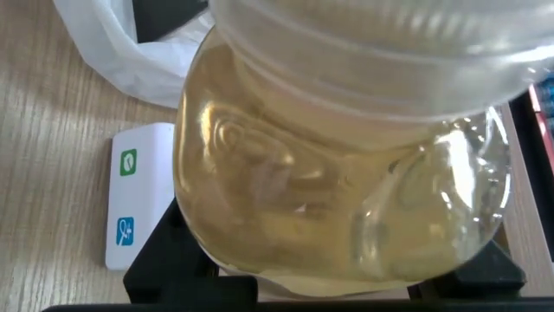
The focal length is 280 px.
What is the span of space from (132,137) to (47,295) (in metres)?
0.105

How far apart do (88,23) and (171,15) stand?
0.166 ft

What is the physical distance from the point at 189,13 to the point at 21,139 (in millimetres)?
128

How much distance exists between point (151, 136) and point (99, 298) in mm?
113

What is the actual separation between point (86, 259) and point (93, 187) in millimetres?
47

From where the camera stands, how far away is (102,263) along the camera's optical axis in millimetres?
191

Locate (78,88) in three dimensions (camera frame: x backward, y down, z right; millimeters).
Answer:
(-197, -47, -139)

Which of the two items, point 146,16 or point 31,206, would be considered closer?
point 31,206

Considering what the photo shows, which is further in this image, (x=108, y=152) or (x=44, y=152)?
(x=108, y=152)

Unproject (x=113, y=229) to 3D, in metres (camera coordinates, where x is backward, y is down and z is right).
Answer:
(-0.187, 0.049, -0.108)

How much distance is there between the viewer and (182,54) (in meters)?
0.197

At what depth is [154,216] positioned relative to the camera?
0.176 m

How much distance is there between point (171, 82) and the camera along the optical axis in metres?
0.202

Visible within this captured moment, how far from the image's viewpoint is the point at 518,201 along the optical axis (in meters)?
0.255

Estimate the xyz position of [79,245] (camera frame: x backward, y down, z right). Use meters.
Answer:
(-0.182, 0.059, -0.128)

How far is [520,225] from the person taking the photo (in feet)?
0.822

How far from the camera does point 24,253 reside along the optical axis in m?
0.159

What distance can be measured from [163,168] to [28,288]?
0.097 metres

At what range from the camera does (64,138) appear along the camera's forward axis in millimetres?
185

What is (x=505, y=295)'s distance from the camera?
0.218ft

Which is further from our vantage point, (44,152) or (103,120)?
(103,120)
